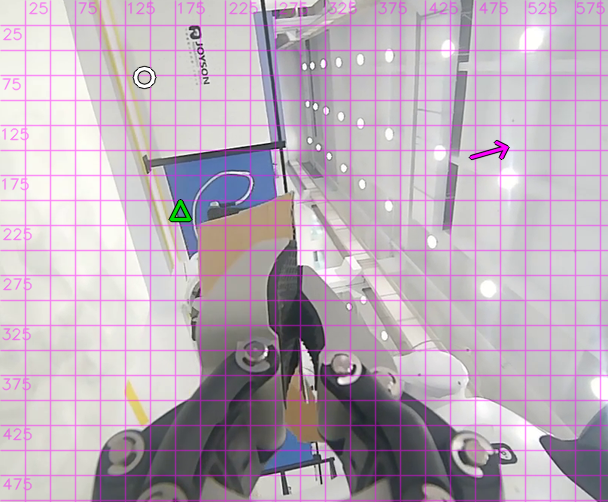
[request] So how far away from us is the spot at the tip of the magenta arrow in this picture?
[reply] It's 4.68 metres away.
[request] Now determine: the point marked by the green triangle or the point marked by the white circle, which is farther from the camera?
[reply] the point marked by the green triangle
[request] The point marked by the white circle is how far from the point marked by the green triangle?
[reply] They're about 1.08 metres apart.
